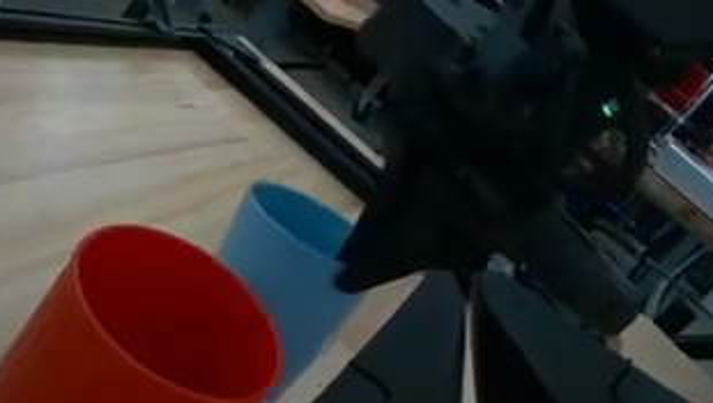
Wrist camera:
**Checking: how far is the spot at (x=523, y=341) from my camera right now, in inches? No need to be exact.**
3

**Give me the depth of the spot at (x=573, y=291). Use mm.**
247

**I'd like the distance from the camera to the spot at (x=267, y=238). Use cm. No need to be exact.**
34

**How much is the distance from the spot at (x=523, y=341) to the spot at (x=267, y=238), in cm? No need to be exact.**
27

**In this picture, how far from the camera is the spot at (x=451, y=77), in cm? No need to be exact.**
25

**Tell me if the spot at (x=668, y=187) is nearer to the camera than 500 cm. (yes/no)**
yes

